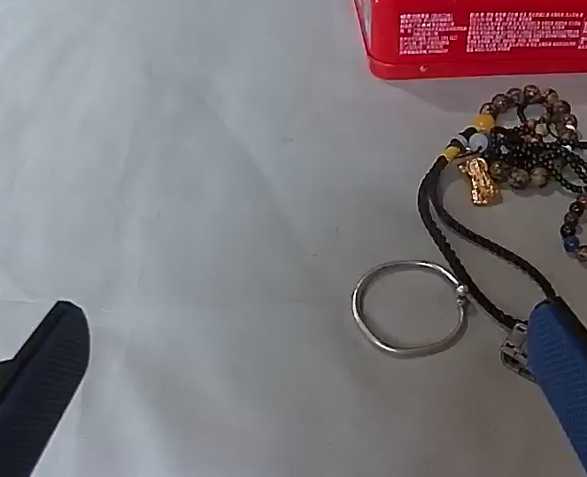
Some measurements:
I want to know how far the spot at pixel (250, 7) is from the camera.
408 mm
Give the depth of the spot at pixel (219, 116) relative to the camera.
322 mm
Please report how much more distance separates the camera from the spot at pixel (544, 66) than from the spot at pixel (243, 303).
85 mm
Depth of the spot at pixel (300, 170) from the viewer?
289 mm
